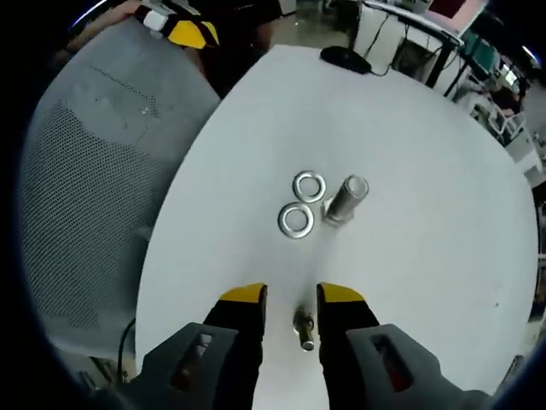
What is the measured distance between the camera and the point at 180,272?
16.5 cm

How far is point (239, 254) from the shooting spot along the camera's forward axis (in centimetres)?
17.1

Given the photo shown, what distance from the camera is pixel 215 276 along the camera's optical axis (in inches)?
6.47

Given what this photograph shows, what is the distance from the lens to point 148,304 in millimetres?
149

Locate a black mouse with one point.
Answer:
(345, 58)

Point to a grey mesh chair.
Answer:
[77, 171]

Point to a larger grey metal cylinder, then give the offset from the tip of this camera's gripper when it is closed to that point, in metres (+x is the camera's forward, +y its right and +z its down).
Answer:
[345,199], offset (0.000, 0.033, -0.059)

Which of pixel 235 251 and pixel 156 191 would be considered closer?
pixel 235 251

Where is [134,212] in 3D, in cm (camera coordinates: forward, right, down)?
(18.0, -20.4, 1.1)

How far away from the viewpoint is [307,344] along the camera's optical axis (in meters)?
0.091

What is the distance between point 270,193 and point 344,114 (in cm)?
15.9

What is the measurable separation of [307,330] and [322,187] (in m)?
0.140

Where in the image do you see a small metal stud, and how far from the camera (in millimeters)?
(304, 330), 116 millimeters

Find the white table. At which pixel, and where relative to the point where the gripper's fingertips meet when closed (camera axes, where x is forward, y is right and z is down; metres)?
(426,171), offset (0.071, 0.192, -0.103)

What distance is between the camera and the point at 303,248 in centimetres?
17.2

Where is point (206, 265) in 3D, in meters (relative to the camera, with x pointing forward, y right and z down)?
(0.168, -0.082, 0.063)

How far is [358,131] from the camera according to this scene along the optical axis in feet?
0.715

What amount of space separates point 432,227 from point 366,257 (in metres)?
0.108

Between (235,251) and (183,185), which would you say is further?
(183,185)

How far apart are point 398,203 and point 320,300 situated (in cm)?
15.7

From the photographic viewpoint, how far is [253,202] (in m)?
0.189

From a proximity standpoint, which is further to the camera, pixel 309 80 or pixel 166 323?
pixel 309 80
